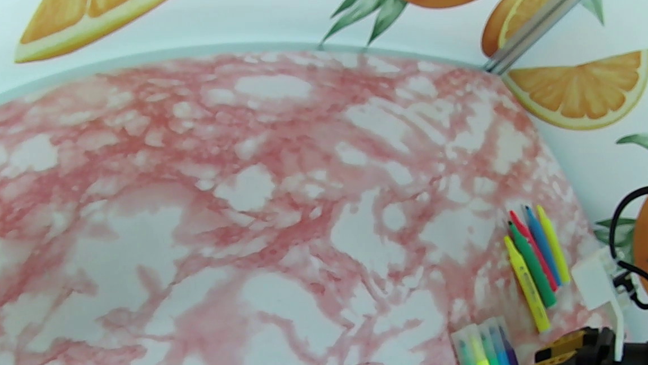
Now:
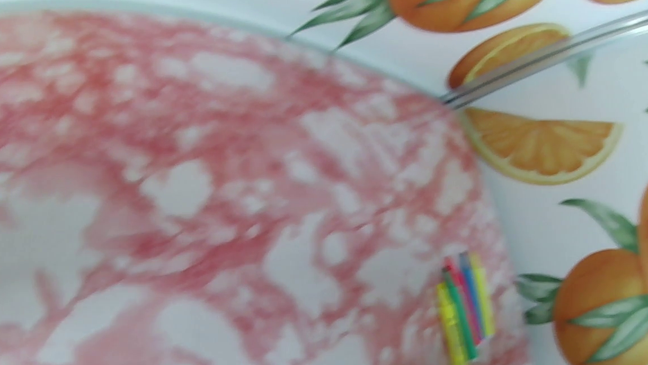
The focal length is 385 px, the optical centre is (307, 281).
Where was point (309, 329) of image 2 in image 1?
[378, 288]
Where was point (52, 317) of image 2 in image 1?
[154, 300]
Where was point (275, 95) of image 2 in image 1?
[316, 98]
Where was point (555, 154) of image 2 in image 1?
[599, 96]
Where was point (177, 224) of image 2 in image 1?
[249, 217]
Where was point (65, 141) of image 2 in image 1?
[145, 169]
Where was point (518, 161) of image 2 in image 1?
[569, 110]
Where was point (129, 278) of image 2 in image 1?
[215, 262]
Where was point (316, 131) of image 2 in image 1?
[359, 121]
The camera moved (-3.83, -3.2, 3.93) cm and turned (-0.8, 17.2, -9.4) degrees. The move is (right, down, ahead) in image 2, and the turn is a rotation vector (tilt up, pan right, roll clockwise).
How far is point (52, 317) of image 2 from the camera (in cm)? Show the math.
Match in image 1: (154, 300)
Lens distortion: too large to triangulate
Depth ≈ 16.2 cm
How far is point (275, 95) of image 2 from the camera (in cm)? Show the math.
Match in image 1: (316, 98)
Lens distortion: too large to triangulate
Depth ≈ 31.1 cm
